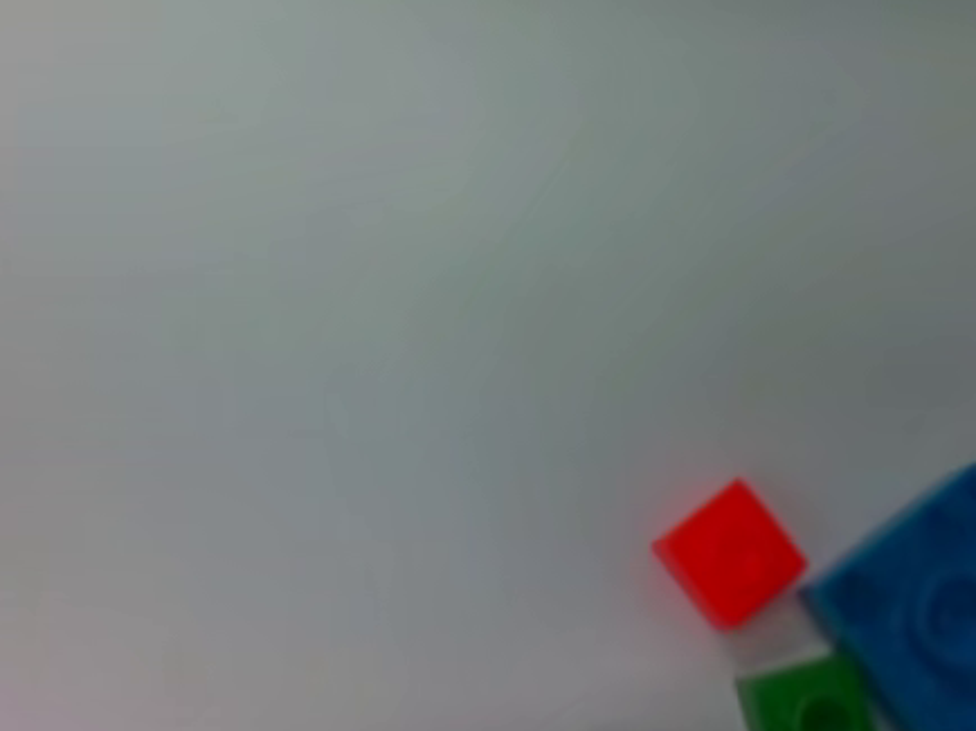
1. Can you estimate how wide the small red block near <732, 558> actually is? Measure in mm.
17 mm
